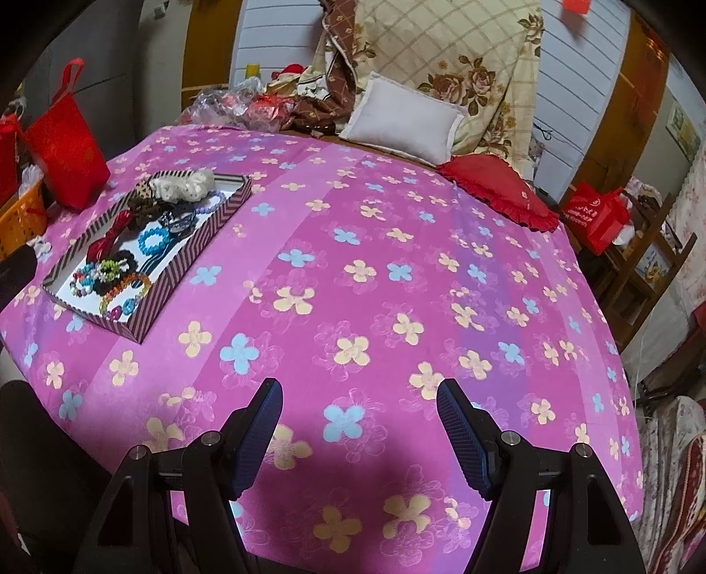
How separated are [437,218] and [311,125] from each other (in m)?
0.675

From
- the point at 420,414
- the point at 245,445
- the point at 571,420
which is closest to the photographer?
the point at 245,445

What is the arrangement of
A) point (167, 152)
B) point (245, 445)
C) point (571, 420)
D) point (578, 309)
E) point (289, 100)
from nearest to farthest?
point (245, 445)
point (571, 420)
point (578, 309)
point (167, 152)
point (289, 100)

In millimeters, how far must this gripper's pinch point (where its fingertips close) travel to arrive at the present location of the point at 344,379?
129

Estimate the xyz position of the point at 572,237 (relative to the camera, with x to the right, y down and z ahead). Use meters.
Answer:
(0.991, -0.345, 0.914)

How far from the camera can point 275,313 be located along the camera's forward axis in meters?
0.285

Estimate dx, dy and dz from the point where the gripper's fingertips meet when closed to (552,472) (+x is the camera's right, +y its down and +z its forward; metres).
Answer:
(0.059, 0.012, -0.074)

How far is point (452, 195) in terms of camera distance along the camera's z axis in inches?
24.53

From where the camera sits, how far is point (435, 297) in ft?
1.164

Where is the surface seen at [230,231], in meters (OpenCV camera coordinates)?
(-0.183, -0.121, 0.358)

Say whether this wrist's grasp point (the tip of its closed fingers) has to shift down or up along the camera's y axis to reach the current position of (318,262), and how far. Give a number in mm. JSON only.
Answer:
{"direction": "up", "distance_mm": 102}

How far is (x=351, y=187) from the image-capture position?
0.518 meters

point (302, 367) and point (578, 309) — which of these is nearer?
point (302, 367)

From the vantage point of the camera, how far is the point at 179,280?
0.929 ft

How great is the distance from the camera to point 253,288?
300mm

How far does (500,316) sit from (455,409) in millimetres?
325

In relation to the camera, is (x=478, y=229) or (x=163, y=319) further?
(x=478, y=229)

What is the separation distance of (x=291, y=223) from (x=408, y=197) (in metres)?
0.283

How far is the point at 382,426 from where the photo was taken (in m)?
0.232

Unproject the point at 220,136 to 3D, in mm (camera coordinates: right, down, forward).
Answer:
(-426, -557, 646)

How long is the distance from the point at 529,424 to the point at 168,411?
1.260ft

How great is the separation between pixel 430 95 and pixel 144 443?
1.323 metres

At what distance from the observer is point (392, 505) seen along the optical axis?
0.186 metres

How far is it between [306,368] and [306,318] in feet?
0.197

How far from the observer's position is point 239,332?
0.261 metres

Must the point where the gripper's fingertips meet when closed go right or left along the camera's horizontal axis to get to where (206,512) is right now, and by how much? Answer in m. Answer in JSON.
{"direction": "left", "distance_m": 0.036}

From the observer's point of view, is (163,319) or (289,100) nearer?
(163,319)
